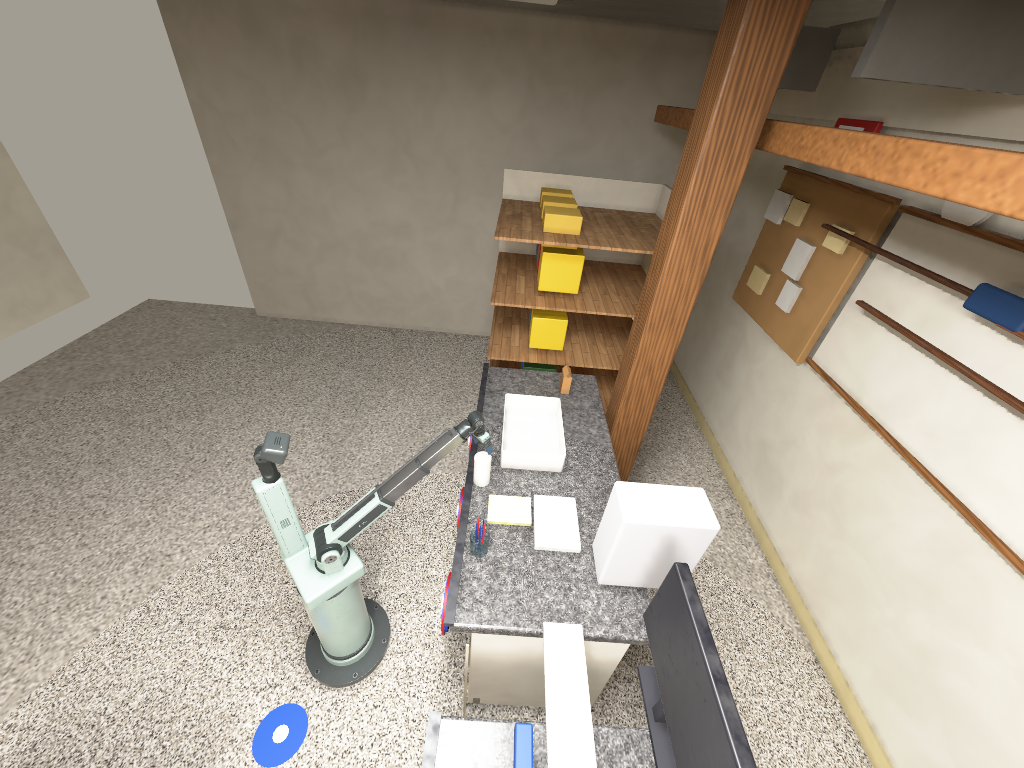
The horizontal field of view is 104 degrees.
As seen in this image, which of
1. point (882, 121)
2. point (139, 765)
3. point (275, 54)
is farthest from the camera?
point (275, 54)

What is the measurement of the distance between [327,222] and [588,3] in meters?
3.366

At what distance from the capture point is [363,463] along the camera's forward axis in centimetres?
359.2

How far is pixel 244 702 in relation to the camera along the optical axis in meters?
2.191

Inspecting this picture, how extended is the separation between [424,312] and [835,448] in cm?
450.5

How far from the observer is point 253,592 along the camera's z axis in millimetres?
2646

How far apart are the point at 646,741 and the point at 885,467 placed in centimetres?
203.8

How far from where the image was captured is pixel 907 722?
206.2cm

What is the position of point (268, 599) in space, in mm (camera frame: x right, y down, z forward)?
(-1579, 1398, 2620)

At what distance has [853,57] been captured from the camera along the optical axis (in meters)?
2.680

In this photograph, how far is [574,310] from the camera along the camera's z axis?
123.58 inches

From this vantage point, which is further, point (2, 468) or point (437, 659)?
point (2, 468)

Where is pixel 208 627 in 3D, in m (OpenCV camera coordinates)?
(-1.851, 1.485, 2.463)

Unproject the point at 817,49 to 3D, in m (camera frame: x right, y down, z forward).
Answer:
(2.038, -2.231, 2.695)

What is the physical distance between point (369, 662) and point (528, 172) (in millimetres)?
3888

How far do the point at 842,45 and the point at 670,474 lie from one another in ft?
11.472

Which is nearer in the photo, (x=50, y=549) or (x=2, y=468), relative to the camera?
(x=50, y=549)

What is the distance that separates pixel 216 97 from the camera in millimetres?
4053

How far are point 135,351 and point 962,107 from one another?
7107 millimetres

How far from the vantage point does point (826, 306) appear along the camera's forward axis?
271.5 centimetres

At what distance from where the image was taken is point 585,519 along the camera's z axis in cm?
207.6

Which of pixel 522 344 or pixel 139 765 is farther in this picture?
pixel 522 344

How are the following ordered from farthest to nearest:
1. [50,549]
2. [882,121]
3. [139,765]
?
[50,549] > [882,121] > [139,765]
